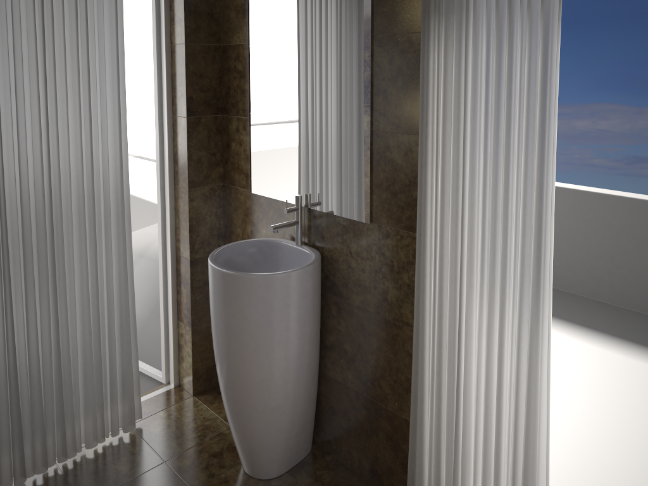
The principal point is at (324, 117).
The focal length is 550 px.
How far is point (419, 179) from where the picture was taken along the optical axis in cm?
188

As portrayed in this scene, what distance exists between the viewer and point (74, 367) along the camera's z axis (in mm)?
2321

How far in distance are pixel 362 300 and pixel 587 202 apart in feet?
8.47

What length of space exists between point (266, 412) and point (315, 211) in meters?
0.79

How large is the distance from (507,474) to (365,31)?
1.54 metres

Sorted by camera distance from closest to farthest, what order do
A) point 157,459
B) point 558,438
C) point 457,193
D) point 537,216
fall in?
point 537,216 < point 457,193 < point 157,459 < point 558,438

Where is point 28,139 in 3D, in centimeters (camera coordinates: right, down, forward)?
(-117, 9, 216)

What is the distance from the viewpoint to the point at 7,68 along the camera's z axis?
2.08 metres

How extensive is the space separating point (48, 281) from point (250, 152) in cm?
100

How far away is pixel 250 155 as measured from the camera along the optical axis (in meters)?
2.63

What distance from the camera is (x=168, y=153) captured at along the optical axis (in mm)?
2765

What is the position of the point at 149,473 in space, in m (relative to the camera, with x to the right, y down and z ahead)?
(-0.72, 1.47, 2.25)

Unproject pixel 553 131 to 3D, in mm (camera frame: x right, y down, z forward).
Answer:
(660, 41, 1573)

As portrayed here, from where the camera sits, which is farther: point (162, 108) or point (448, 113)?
point (162, 108)

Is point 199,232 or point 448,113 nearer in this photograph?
point 448,113

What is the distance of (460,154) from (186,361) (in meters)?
1.92

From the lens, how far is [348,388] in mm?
2254

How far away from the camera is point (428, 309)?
1911 millimetres

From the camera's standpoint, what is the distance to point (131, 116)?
9.63 ft

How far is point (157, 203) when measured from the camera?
9.28 ft

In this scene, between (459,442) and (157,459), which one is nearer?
(459,442)

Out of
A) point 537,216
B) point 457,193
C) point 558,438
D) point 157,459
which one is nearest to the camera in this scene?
point 537,216

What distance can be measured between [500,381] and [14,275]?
1.83 m
